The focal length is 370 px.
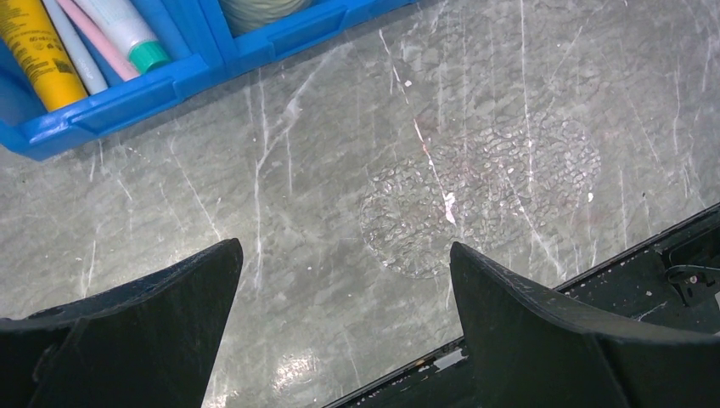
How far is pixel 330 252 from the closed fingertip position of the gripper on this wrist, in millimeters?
190

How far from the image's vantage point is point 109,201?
298 millimetres

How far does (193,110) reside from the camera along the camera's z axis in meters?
0.322

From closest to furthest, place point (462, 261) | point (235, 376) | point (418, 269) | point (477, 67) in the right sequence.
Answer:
point (462, 261) < point (235, 376) < point (418, 269) < point (477, 67)

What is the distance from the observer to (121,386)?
76mm

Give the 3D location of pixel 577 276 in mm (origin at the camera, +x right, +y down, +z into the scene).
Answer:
(240, 77, 398)

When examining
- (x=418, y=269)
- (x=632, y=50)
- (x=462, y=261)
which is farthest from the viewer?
(x=632, y=50)

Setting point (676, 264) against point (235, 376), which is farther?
point (676, 264)

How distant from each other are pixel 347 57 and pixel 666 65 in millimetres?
422

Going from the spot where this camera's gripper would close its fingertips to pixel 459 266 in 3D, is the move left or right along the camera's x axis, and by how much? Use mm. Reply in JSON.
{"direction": "right", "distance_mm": 43}

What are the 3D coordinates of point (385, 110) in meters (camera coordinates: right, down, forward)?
(0.027, -0.096, 0.365)

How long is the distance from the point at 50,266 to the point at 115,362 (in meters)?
0.285

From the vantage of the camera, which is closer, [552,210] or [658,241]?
[552,210]

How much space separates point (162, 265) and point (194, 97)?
148 mm

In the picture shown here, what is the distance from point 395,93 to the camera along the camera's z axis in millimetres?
370

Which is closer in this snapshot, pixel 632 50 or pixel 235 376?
pixel 235 376

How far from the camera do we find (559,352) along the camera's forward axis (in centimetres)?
6.9

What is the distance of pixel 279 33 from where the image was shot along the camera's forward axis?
29.2 cm

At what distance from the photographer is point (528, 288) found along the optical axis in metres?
0.095

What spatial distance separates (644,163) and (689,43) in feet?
0.629

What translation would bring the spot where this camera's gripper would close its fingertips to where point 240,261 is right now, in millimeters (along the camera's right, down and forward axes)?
(-44, 6, 6)

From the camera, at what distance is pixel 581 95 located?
42.7cm

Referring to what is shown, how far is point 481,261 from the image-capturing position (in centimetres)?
11.6

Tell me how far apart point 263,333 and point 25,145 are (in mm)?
216

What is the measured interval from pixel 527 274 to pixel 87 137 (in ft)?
1.355

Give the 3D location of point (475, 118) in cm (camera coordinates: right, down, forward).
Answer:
(12.4, -9.3, 38.9)

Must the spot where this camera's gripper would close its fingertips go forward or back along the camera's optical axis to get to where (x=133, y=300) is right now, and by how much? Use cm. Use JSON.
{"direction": "back", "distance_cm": 6.5}
